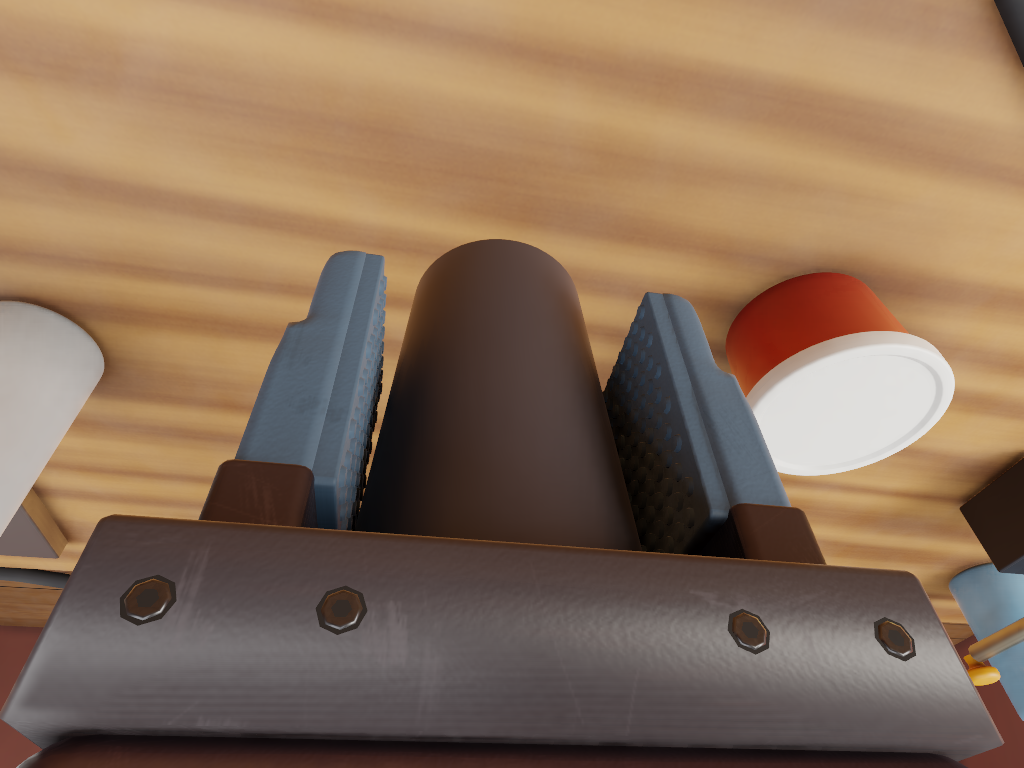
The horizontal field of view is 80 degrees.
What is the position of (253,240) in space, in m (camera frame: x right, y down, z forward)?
(-0.114, -0.063, 0.268)

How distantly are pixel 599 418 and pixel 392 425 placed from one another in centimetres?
3.8

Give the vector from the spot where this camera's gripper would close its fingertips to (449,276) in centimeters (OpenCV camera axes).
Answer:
(-1.2, -1.5, 0.3)

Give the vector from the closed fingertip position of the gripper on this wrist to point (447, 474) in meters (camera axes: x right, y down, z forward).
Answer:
(-0.008, 0.022, -0.040)

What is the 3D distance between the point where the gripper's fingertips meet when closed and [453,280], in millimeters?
18

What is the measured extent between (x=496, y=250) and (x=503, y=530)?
74mm

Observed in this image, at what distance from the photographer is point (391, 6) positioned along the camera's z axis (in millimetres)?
205

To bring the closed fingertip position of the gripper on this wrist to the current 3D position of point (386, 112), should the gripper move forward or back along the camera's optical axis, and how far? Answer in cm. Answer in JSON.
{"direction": "forward", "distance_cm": 9.9}

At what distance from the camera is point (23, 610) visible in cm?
220.0

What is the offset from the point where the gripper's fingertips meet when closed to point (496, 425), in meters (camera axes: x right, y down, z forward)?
(-0.001, 0.015, -0.034)

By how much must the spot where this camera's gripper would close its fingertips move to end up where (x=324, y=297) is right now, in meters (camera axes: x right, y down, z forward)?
(-0.030, -0.006, -0.029)

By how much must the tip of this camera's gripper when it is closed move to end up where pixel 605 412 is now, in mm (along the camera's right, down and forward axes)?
(20, 14, -13)

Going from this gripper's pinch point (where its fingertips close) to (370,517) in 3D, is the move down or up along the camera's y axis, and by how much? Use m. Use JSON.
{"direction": "down", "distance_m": 0.030}

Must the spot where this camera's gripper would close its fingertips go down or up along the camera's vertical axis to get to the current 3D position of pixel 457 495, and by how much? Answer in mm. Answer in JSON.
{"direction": "down", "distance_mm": 25}

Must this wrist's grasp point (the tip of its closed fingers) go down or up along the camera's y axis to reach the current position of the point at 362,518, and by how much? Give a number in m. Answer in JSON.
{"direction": "down", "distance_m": 0.030}

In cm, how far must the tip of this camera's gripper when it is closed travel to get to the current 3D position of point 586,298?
17.2

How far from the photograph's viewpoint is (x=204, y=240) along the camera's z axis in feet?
0.878

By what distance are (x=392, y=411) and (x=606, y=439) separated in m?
0.040

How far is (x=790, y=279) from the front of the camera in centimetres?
28.8

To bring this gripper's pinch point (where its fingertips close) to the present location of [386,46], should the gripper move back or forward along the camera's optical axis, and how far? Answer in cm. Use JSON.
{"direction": "forward", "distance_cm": 8.2}
